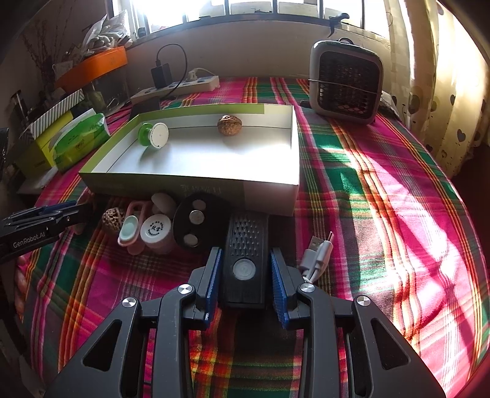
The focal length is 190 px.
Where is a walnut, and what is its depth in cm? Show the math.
Location: (230, 124)
Edge pixels: (217, 125), (242, 125)
Apparent size = 242 - 217 = 25 px
True size ≈ 3.0 cm
Distance = focal length · true size / apparent size = 190 · 3.0 / 25 = 22.8 cm
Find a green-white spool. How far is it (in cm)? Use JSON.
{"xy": [155, 135], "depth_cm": 21.2}
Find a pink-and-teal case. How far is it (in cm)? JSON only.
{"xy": [130, 230], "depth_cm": 12.4}
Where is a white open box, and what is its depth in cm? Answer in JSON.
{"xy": [184, 184], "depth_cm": 13.8}
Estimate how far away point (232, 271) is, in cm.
10.1
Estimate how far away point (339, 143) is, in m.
0.21
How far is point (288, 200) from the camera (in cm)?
13.2
